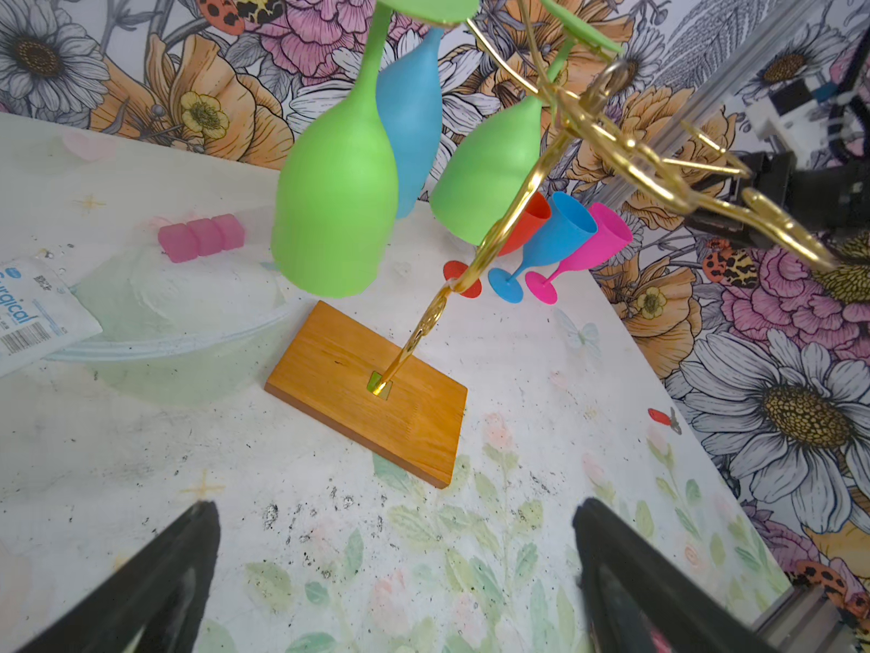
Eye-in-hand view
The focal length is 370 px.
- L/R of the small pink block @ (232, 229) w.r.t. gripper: Left
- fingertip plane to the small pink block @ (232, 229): 38 cm
